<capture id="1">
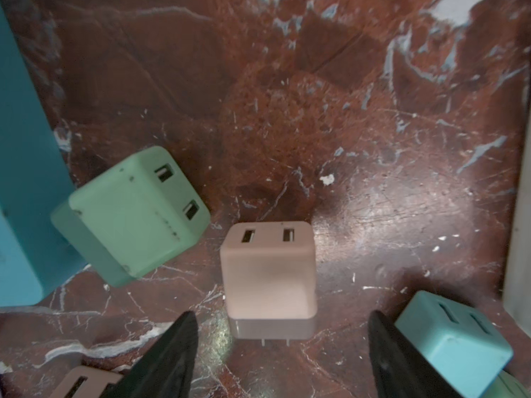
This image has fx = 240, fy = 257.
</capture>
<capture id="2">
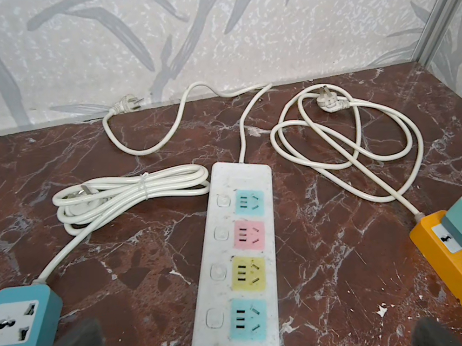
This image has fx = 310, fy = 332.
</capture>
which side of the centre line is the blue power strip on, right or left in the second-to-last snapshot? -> left
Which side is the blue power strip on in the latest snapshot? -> left
